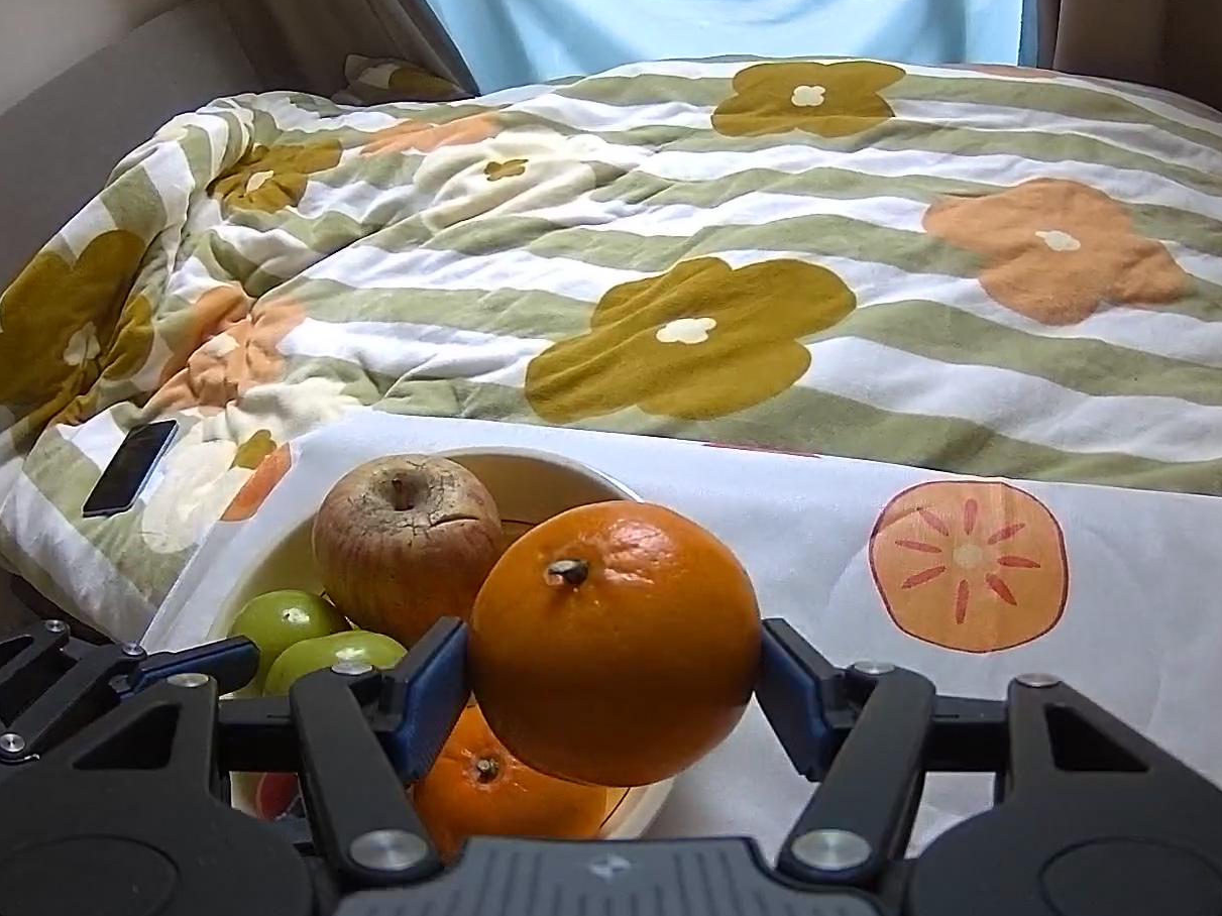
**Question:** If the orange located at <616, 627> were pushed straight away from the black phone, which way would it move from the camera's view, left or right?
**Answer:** right

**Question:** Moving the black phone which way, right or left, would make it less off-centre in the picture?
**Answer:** right

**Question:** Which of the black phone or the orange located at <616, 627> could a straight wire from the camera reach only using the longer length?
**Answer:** the black phone

